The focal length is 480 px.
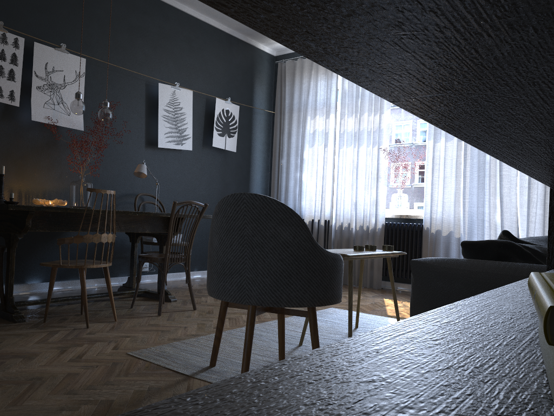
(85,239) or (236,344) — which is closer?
(236,344)

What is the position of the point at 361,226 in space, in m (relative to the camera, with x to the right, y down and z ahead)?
(0.96, 0.12, 5.46)

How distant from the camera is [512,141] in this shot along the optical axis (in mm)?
581

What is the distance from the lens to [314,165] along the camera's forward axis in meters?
5.92

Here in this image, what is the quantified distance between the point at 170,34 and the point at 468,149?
3.32 m

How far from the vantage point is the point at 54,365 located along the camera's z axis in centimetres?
218

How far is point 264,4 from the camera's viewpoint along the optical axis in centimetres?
24

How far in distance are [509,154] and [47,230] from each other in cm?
306

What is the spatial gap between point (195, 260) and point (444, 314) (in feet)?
16.9

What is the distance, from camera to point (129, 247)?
4802mm

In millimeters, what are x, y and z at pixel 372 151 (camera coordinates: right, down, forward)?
(1066, -710, 5353)

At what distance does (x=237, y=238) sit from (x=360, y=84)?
1.61m

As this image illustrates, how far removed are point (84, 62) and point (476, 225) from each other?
156 inches

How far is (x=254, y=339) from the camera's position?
2.82 meters

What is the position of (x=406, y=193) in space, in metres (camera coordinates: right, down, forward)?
(1.50, -0.26, 5.56)

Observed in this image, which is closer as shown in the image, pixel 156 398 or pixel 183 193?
pixel 156 398

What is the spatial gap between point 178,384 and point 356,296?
295cm

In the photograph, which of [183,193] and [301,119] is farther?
[301,119]

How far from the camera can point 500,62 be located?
311mm

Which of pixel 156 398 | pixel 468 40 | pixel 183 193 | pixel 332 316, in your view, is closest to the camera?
pixel 468 40

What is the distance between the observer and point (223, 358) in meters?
2.39

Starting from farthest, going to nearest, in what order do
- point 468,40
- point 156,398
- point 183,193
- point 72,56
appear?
point 183,193, point 72,56, point 156,398, point 468,40

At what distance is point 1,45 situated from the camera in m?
3.71
